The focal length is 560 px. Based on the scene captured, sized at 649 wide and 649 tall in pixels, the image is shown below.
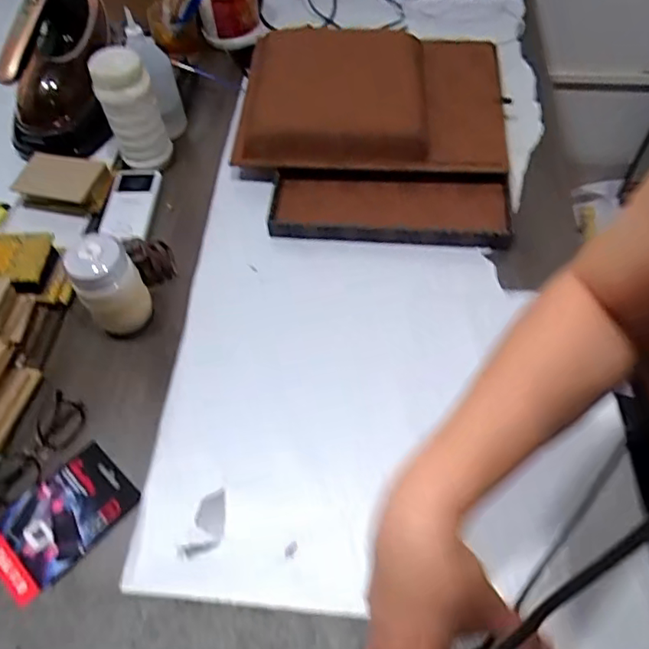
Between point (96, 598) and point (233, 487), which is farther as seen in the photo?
point (233, 487)

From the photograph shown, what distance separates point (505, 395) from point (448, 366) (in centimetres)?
40.9

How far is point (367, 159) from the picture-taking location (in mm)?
905

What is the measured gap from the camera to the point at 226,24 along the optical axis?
1.08 metres

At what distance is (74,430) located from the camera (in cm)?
67.4

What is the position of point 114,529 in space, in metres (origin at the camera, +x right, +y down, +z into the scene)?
(-0.229, 0.223, 0.612)

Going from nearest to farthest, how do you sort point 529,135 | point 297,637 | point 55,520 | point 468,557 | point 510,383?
point 468,557 < point 510,383 < point 297,637 < point 55,520 < point 529,135

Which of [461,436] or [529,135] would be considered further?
[529,135]

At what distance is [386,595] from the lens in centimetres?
32.7

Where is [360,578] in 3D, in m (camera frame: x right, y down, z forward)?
(0.036, 0.255, 0.565)

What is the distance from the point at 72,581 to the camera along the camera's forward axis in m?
0.58

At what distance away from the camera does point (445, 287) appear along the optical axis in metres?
0.79

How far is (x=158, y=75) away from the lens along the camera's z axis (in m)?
0.88

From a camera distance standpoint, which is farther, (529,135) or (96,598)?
(529,135)

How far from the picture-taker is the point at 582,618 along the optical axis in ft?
1.79

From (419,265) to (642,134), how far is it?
1380mm

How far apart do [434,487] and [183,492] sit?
1.265 feet

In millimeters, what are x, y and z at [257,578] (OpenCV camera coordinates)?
(-68, 260, 575)

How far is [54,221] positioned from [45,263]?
0.13 metres

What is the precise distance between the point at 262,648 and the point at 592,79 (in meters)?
1.70

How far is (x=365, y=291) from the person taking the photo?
776 mm

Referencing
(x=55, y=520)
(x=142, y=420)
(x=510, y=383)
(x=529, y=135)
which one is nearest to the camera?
(x=510, y=383)

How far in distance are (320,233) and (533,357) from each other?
1.663 ft
